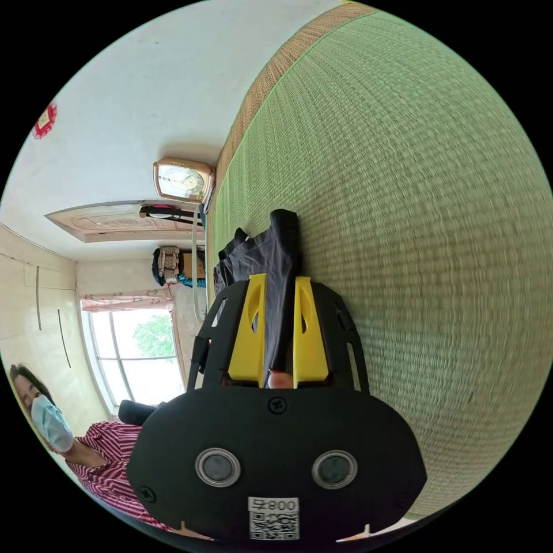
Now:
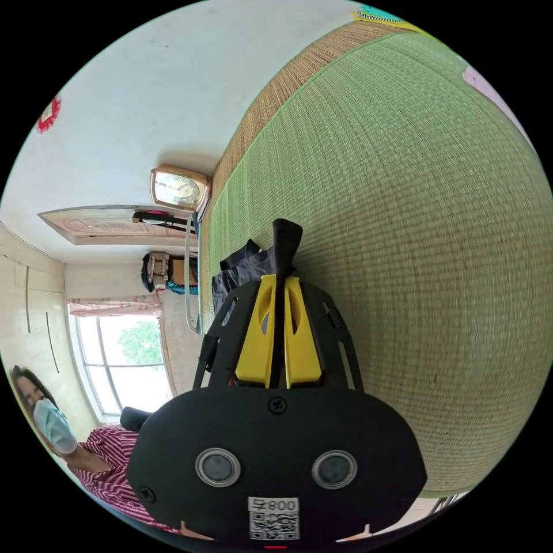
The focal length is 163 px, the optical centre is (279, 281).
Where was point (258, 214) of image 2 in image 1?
[256, 195]
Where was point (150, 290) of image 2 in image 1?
[161, 284]
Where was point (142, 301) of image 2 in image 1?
[154, 295]
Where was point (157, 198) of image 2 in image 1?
[162, 191]
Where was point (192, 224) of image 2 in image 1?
[199, 217]
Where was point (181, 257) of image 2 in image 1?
[190, 251]
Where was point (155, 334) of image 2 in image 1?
[169, 327]
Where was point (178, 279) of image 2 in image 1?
[188, 272]
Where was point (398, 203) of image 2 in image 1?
[416, 152]
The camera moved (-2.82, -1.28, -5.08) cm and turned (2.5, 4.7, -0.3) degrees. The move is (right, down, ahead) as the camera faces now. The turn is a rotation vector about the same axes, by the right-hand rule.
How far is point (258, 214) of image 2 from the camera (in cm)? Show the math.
In image 1: (256, 195)
Lens distortion: too large to triangulate
Estimated depth ≈ 39.8 cm
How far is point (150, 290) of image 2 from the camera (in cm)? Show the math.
In image 1: (161, 284)
Lens distortion: too large to triangulate
Estimated depth ≈ 213.5 cm
